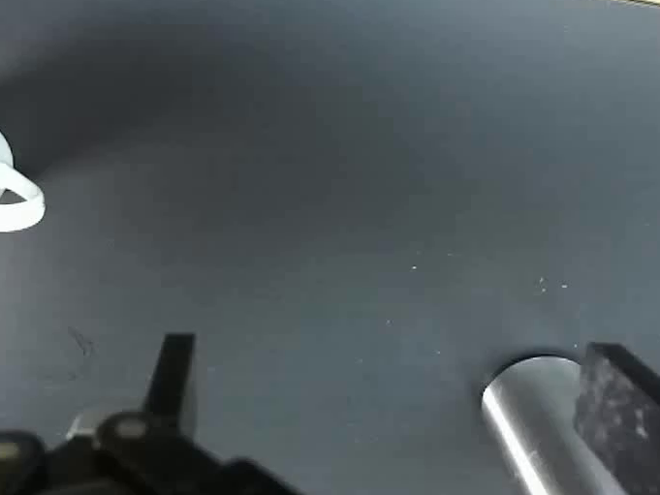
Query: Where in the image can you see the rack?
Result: Can't see any rack
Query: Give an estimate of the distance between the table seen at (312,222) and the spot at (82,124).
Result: 0.18 meters
